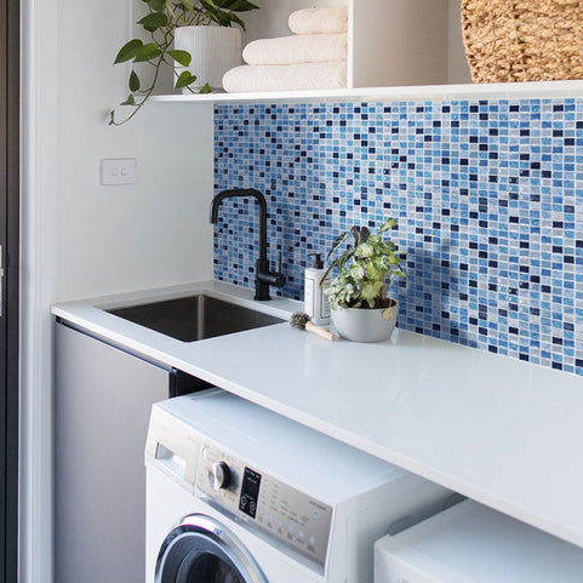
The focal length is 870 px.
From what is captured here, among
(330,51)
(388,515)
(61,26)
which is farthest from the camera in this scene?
(61,26)

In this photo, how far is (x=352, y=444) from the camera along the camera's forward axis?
1545 millimetres

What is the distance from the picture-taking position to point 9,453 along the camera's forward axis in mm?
2515

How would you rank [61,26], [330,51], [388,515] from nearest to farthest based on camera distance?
[388,515] < [330,51] < [61,26]

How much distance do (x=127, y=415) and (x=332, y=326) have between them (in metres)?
0.57

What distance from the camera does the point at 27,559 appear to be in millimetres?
2551

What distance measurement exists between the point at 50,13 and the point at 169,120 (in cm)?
49

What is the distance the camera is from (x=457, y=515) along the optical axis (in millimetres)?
1552

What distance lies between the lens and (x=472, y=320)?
2.11 metres

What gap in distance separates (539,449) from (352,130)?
3.80ft

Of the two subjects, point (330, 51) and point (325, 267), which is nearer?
point (330, 51)

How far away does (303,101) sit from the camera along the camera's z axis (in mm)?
2490

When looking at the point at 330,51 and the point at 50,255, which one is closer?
the point at 330,51

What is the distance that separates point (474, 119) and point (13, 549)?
5.91 feet

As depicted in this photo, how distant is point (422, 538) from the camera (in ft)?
4.83

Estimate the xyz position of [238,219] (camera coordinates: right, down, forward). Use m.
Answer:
(-0.17, -0.23, 2.80)

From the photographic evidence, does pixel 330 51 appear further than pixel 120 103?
No

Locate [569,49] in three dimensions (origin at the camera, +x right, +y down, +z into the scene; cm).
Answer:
(48, -42, 150)

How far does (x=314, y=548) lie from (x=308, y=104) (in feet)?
4.59

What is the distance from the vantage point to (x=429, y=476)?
141 centimetres

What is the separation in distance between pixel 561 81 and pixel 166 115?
1.48m

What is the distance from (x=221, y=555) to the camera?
1.72m

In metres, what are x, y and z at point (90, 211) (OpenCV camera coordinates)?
(-0.60, -0.24, 2.56)
